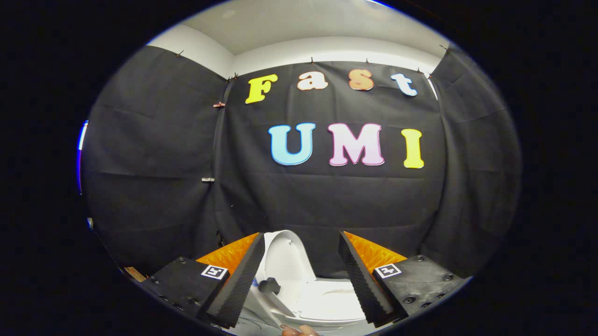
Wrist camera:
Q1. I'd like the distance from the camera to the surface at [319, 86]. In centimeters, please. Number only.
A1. 106.7

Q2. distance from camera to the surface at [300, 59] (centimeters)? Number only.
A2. 120.7

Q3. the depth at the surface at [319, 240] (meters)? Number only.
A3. 0.915

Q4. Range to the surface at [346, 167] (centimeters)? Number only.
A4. 90.4

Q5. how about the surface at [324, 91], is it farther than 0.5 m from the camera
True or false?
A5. true

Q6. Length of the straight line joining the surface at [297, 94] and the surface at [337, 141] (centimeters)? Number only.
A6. 59.0

